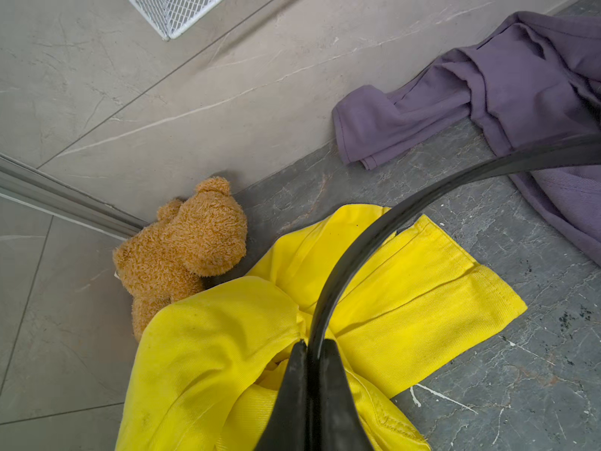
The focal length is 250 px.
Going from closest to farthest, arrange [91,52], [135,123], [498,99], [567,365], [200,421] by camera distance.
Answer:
[200,421]
[567,365]
[91,52]
[498,99]
[135,123]

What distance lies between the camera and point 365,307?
33.7 centimetres

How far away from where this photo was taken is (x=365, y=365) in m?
0.310

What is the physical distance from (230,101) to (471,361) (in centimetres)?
45.3

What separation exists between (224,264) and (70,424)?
268mm

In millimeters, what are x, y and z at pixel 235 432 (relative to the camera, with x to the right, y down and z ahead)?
(-53, 159, 218)

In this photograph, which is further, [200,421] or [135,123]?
[135,123]

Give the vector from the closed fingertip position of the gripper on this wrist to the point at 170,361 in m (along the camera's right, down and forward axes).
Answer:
(-0.120, 0.065, 0.138)

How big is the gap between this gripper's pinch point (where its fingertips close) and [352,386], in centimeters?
19.7

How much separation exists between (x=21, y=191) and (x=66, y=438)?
0.326 meters

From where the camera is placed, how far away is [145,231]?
1.377 ft

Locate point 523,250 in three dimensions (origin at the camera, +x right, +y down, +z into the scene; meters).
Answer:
(0.266, 0.028, 0.286)

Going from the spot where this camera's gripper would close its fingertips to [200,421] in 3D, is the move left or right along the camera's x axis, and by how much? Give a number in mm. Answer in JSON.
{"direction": "left", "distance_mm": 85}

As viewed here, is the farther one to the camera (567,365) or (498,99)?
(498,99)

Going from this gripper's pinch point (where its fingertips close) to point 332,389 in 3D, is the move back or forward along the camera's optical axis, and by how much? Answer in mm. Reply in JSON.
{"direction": "back", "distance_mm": 22}

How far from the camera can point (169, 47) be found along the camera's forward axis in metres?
0.319

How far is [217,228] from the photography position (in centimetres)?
39.0

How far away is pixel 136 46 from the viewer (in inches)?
12.24

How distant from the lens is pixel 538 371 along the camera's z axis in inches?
9.72

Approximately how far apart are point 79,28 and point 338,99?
34.2 cm

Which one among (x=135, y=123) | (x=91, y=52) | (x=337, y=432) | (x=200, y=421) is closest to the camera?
(x=337, y=432)

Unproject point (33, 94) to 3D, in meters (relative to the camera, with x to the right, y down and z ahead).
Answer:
(-0.331, -0.153, 0.329)

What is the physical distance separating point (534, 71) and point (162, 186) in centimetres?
63.1

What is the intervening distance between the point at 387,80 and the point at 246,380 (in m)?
0.457

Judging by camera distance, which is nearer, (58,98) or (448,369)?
(448,369)

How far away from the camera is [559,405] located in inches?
9.17

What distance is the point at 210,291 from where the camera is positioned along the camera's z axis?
28.5 centimetres
